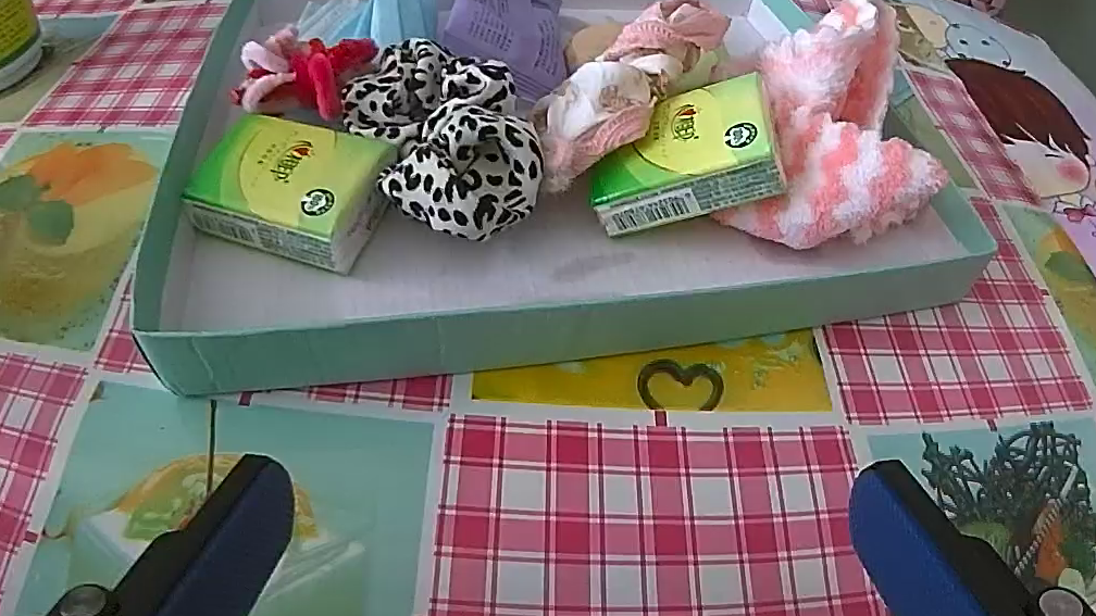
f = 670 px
Quick one: the pale pink scrunchie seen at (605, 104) wider than 1.5 centimetres? Return a boolean.
true

Look at the purple packet. Is the shallow teal tray seen at (224, 335) closer to the camera than that, or farther?
closer

Which horizontal direction in the frame leads the pink fluffy cloth seen at (858, 183) to the shallow teal tray seen at (224, 335)?
left

